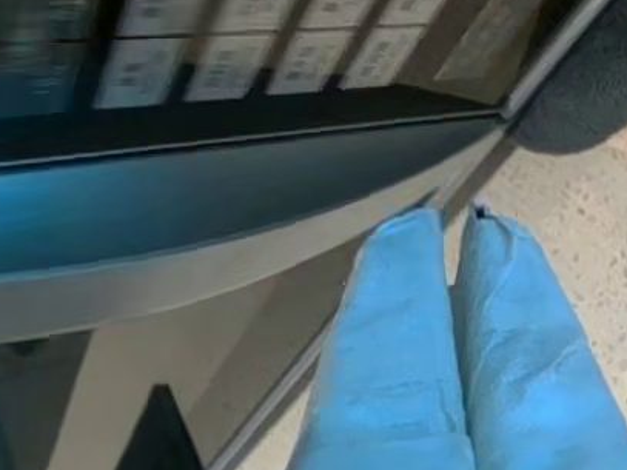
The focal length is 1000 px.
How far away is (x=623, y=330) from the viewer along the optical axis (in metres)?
0.303

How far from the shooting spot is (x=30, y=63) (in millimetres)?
187

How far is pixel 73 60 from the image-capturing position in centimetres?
19.1

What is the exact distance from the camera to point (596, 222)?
0.305m

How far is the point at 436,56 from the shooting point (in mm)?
236

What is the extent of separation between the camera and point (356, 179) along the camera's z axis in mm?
251

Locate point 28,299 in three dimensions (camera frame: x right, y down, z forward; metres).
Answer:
(-0.060, 0.014, 0.209)

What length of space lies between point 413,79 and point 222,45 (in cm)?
5.8

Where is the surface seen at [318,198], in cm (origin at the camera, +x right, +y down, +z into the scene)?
(0.1, -0.9, 24.5)

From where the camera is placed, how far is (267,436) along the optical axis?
1.678 ft

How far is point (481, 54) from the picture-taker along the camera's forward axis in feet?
0.809

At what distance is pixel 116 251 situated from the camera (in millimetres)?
215

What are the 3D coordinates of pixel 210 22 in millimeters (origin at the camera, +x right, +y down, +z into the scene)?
(-20, -41, 195)

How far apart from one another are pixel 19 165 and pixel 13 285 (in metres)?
0.025
